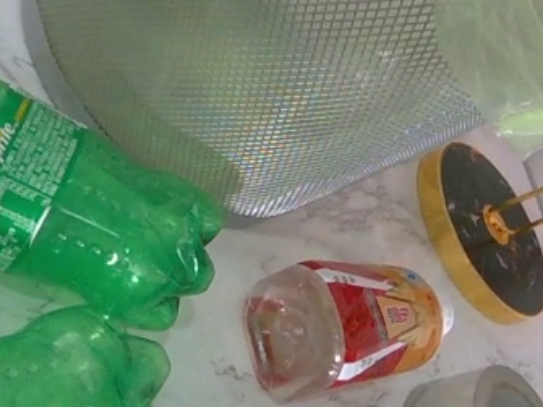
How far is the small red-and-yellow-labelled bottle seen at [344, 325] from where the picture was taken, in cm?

around 28.5 centimetres

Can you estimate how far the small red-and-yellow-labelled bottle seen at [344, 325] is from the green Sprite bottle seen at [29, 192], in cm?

around 14.8 centimetres

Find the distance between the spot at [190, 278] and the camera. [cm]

around 24.0 centimetres

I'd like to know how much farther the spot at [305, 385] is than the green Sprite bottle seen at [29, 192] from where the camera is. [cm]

around 9.4 centimetres

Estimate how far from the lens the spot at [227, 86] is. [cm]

around 24.3 centimetres

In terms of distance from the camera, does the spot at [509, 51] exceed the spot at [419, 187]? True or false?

false

